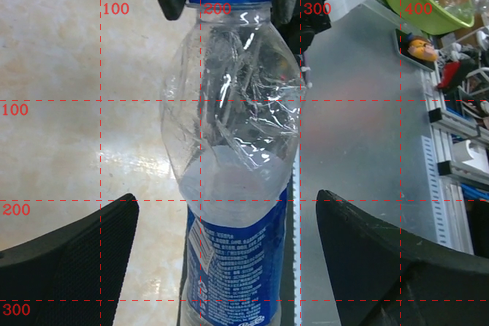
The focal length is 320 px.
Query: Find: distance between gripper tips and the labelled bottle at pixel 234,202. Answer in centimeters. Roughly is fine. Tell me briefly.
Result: The fingertips are 4 centimetres from the labelled bottle at pixel 234,202.
